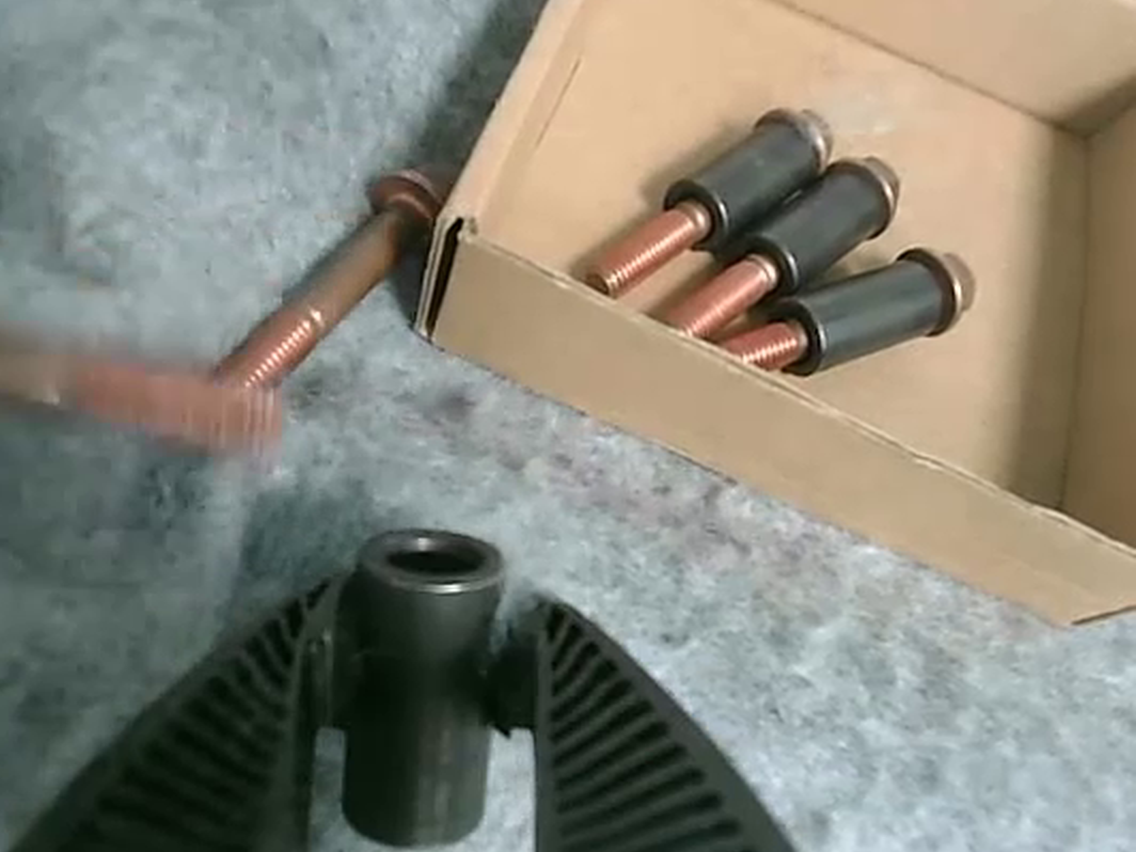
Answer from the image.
> gripper aperture needed for the dark sleeve located at (x=415, y=703) in centimetres? Roughly is fine. Write numbers in words.
two centimetres
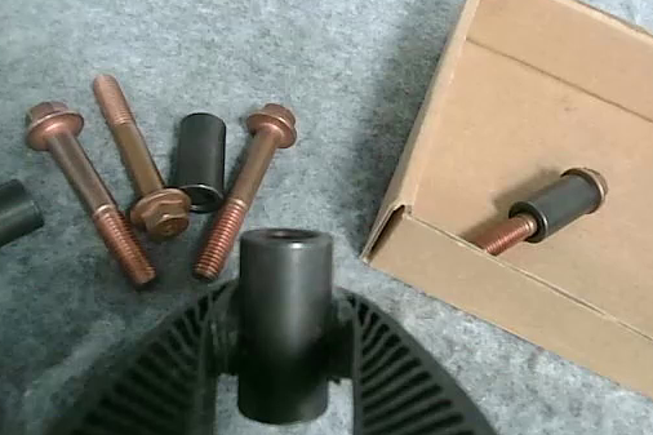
> gripper aperture needed for the short sleeve located at (x=198, y=158) in centimetres? Roughly is fine. Write numbers in words.
two centimetres
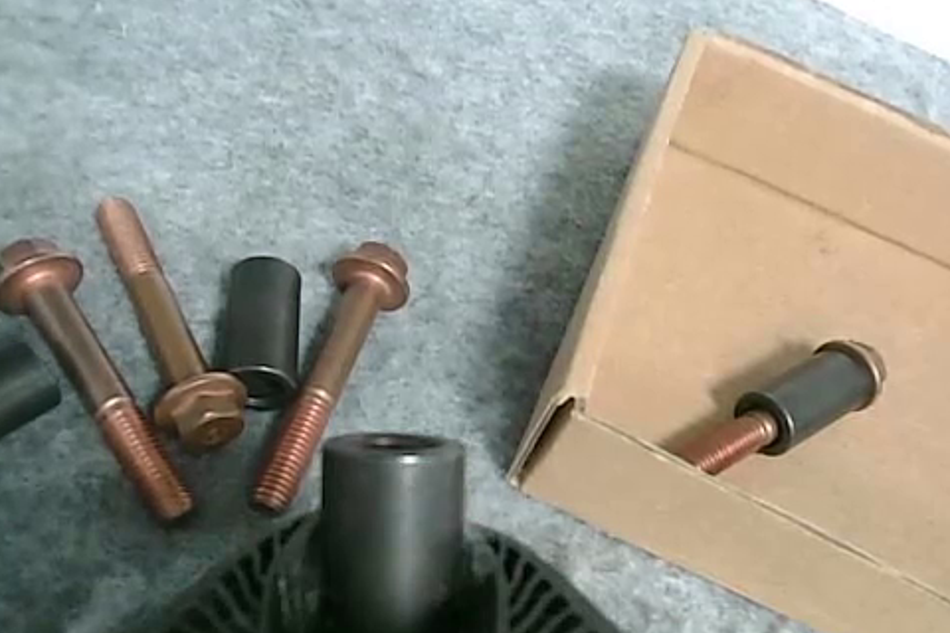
> gripper aperture needed for the loose sleeve located at (x=260, y=323) in centimetres? Roughly is fine. Write numbers in words.
two centimetres
